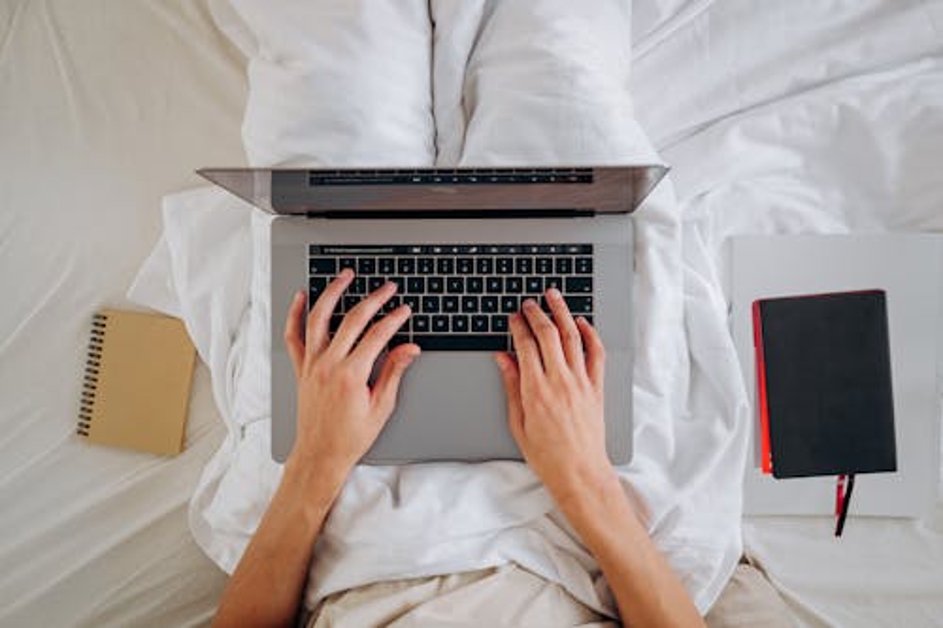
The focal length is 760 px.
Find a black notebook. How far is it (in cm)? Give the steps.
Position in the image: (825, 383)
Edges: (817, 295), (832, 474)
Apparent size = sqrt((832 - 817)**2 + (474 - 295)**2) = 180 px
Physical size ~ 19.0 cm
Depth = focal length * physical size / apparent size = 760 * 19.0 / 180 = 80.2 cm
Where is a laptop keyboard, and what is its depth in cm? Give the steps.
Position in the image: (459, 285)
Edges: (312, 285), (591, 285)
Apparent size = 591 - 312 = 279 px
Physical size ~ 26.9 cm
Depth = focal length * physical size / apparent size = 760 * 26.9 / 279 = 73.3 cm
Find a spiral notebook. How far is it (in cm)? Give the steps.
Position in the image: (136, 381)
Edges: (134, 447), (140, 314)
Apparent size = sqrt((140 - 134)**2 + (447 - 314)**2) = 133 px
Physical size ~ 15.7 cm
Depth = focal length * physical size / apparent size = 760 * 15.7 / 133 = 89.7 cm
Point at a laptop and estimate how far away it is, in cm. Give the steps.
Position in the image: (455, 283)
Edges: (274, 264), (628, 298)
Apparent size = sqrt((628 - 274)**2 + (298 - 264)**2) = 356 px
Physical size ~ 34.3 cm
Depth = focal length * physical size / apparent size = 760 * 34.3 / 356 = 73.2 cm
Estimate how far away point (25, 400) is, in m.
0.904
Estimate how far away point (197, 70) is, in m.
0.906
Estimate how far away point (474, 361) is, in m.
0.738
